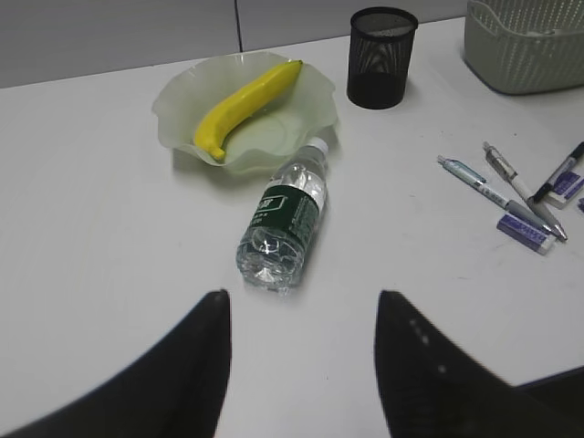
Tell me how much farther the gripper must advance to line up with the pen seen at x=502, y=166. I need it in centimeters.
38.2 centimeters

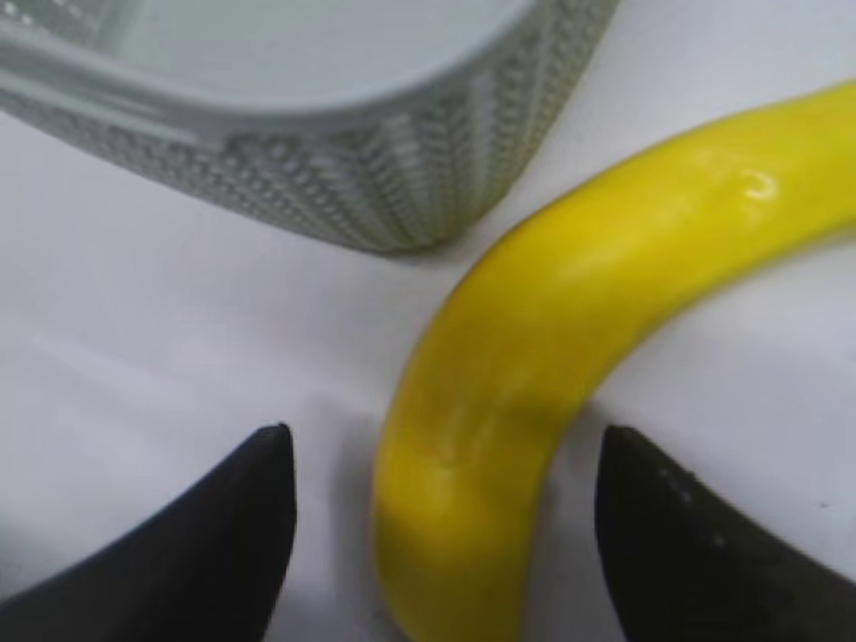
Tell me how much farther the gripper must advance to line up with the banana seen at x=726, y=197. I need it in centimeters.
2.2 centimeters

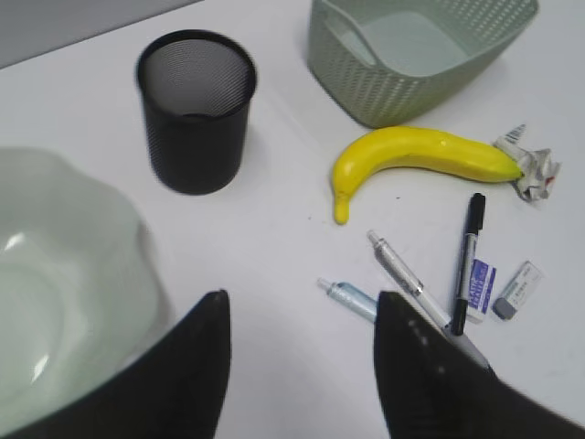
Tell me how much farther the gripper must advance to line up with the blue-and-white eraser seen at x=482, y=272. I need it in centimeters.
23.5 centimeters

